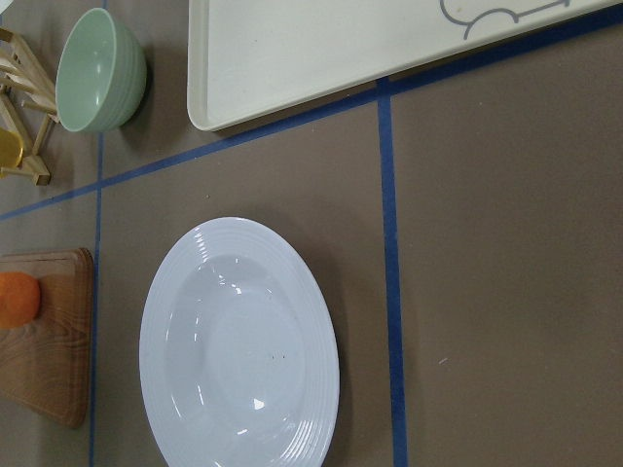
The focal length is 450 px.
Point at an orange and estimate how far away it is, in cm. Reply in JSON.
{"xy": [20, 292], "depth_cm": 58.3}
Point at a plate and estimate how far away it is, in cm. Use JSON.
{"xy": [238, 350], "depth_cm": 37.6}
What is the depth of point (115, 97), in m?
0.46
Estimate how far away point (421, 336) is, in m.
0.29
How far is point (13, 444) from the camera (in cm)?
66.4
